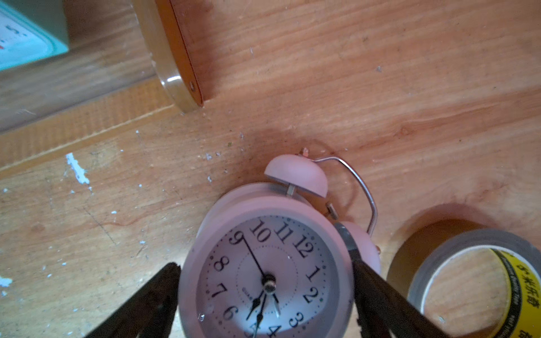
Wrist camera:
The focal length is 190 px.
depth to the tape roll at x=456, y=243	4.6 inches
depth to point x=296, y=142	5.3 inches
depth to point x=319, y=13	5.3 inches
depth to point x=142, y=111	4.3 inches
